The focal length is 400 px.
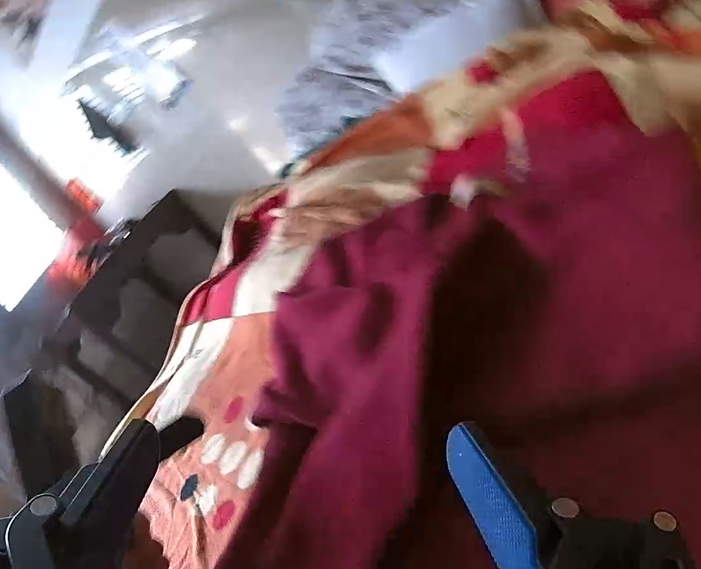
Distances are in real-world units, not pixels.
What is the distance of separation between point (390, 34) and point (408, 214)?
0.703 metres

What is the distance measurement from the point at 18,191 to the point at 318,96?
2235mm

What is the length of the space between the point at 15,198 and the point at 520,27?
276.3 cm

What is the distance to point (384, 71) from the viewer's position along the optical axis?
83.3 centimetres

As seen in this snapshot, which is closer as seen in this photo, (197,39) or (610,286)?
(610,286)

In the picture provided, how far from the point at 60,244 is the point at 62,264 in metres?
0.124

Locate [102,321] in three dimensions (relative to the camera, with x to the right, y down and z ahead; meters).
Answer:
(-1.019, 0.140, 1.397)

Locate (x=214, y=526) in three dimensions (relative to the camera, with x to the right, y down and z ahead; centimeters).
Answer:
(-11.3, 20.8, 28.0)

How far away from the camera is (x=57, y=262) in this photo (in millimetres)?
1945

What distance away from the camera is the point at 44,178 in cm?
196.6

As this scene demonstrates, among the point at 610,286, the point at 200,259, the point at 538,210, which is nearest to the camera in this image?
the point at 610,286

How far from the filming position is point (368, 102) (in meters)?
0.906

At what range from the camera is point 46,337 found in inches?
72.27

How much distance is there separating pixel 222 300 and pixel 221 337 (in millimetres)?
72

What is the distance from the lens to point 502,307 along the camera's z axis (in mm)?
201

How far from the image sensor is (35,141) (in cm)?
181.4

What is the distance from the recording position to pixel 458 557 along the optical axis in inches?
5.75

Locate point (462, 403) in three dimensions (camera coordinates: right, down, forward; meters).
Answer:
(0.059, 0.059, 0.191)

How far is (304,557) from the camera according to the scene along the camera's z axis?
0.192m

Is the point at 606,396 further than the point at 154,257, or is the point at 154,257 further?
the point at 154,257

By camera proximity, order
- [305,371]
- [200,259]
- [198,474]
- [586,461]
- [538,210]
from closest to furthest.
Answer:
[586,461] → [538,210] → [305,371] → [198,474] → [200,259]

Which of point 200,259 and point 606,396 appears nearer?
point 606,396

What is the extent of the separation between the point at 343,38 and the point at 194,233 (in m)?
1.372
